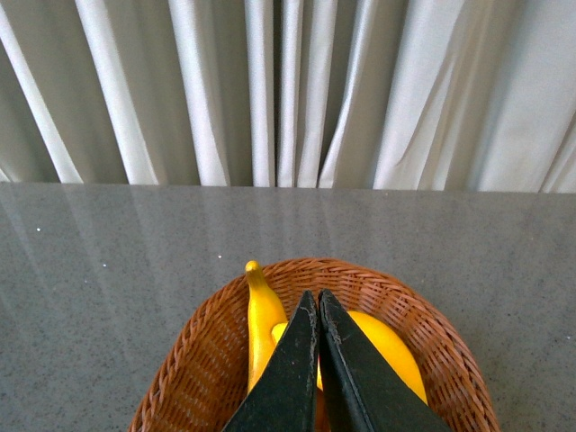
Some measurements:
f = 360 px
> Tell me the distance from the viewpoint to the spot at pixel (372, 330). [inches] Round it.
12 in
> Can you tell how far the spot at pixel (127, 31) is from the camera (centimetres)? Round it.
53 cm
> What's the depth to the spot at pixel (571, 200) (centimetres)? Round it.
62 cm
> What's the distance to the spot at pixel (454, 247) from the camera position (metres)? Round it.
0.51 m
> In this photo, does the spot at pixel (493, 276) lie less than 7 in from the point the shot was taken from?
no
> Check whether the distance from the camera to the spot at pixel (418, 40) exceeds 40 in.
no
